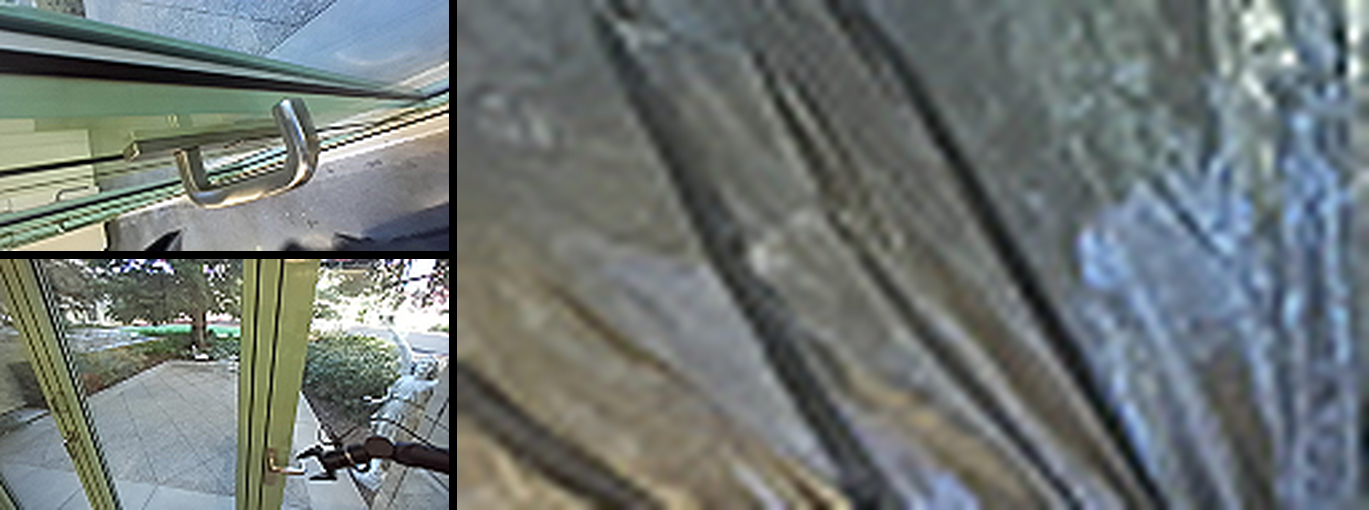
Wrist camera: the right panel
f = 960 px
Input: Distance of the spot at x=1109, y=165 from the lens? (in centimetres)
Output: 13.2 centimetres
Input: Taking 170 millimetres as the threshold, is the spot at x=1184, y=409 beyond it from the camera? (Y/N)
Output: N
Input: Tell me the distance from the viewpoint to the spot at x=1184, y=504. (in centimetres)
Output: 11.8 centimetres
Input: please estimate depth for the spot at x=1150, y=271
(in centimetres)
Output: 12.6 centimetres
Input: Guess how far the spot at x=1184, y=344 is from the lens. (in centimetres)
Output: 12.3 centimetres
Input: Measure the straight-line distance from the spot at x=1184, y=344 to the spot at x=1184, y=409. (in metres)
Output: 0.008 metres
